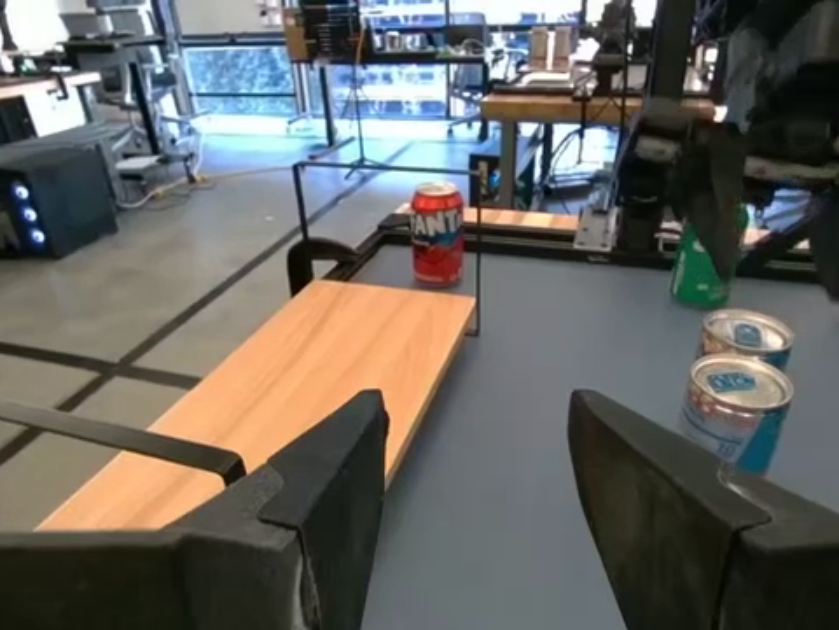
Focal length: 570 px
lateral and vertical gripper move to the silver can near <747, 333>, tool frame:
Right 19.3 centimeters and down 7.4 centimeters.
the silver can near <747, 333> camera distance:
35.7 centimeters.
